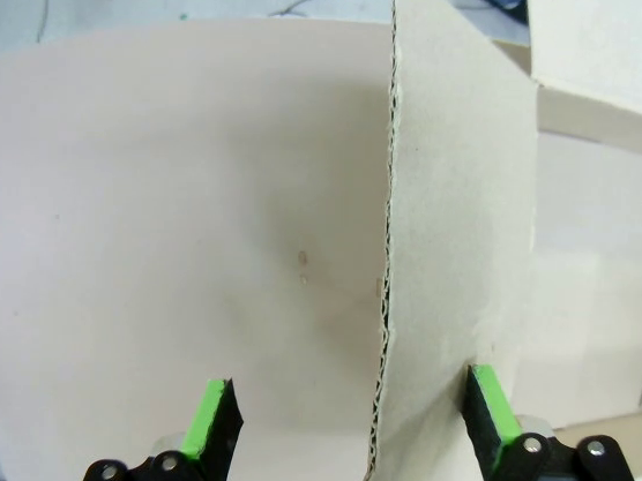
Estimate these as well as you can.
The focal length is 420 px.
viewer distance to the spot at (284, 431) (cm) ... 29.9
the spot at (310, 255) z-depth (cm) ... 28.7
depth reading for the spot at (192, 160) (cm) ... 27.8
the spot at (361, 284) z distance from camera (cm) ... 29.0
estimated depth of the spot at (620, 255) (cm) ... 29.4
